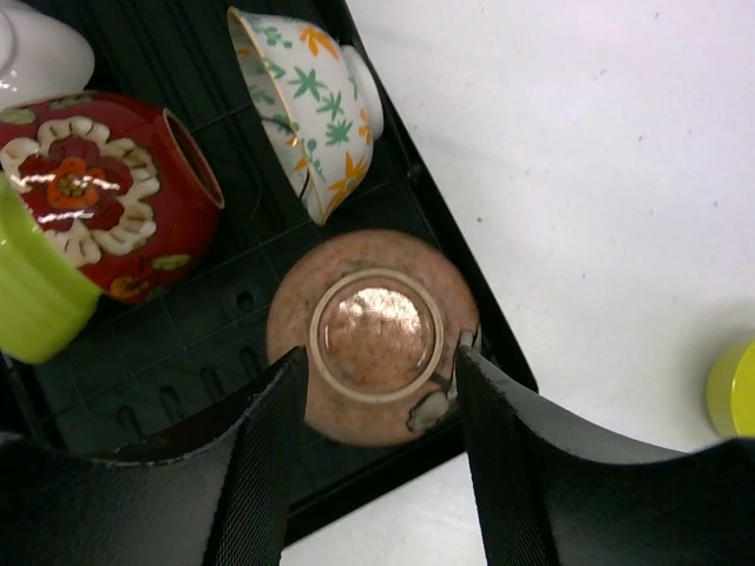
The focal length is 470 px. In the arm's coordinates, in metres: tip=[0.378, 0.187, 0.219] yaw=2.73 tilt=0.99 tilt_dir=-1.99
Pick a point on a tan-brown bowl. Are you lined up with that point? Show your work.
Tan-brown bowl: pixel (378, 331)
Going straight down, the gripper lands at: (382, 345)
Error right in the image ≈ -0.002 m
Error up in the image ≈ 0.007 m
Image right, in the arm's axes = (cos(yaw), sin(yaw)) = (cos(2.73), sin(2.73)) = (-0.916, 0.400)
Image up, in the arm's axes = (-sin(yaw), cos(yaw)) = (-0.400, -0.916)
Move = error right * image right + error up * image up = -0.002 * (-0.916, 0.400) + 0.007 * (-0.400, -0.916) = (-0.001, -0.007) m
Target = tip + move = (0.378, 0.187) + (-0.001, -0.007) = (0.377, 0.180) m
Distance to move = sqrt((-0.001)^2 + (-0.007)^2) = 0.007 m
Lined up (within 0.02 m)? 0.007 < 0.02, so yes
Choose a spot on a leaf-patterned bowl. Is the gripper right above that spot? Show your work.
Leaf-patterned bowl: pixel (313, 118)
Going straight down, the gripper lands at: (382, 345)
Error right in the image ≈ -0.032 m
Error up in the image ≈ 0.105 m
Image right, in the arm's axes = (cos(yaw), sin(yaw)) = (cos(2.73), sin(2.73)) = (-0.916, 0.400)
Image up, in the arm's axes = (-sin(yaw), cos(yaw)) = (-0.400, -0.916)
Move = error right * image right + error up * image up = -0.032 * (-0.916, 0.400) + 0.105 * (-0.400, -0.916) = (-0.013, -0.109) m
Target = tip + move = (0.378, 0.187) + (-0.013, -0.109) = (0.365, 0.078) m
Distance to move = sqrt((-0.013)^2 + (-0.109)^2) = 0.110 m
Lined up (within 0.02 m)? 0.110 >= 0.02, so no
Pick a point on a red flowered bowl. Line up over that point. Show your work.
Red flowered bowl: pixel (81, 196)
Going straight down, the gripper lands at: (382, 345)
Error right in the image ≈ -0.132 m
Error up in the image ≈ 0.065 m
Image right, in the arm's axes = (cos(yaw), sin(yaw)) = (cos(2.73), sin(2.73)) = (-0.916, 0.400)
Image up, in the arm's axes = (-sin(yaw), cos(yaw)) = (-0.400, -0.916)
Move = error right * image right + error up * image up = -0.132 * (-0.916, 0.400) + 0.065 * (-0.400, -0.916) = (0.095, -0.112) m
Target = tip + move = (0.378, 0.187) + (0.095, -0.112) = (0.473, 0.075) m
Distance to move = sqrt(0.095^2 + (-0.112)^2) = 0.147 m
Lined up already (within 0.02 m)? 0.147 >= 0.02, so no
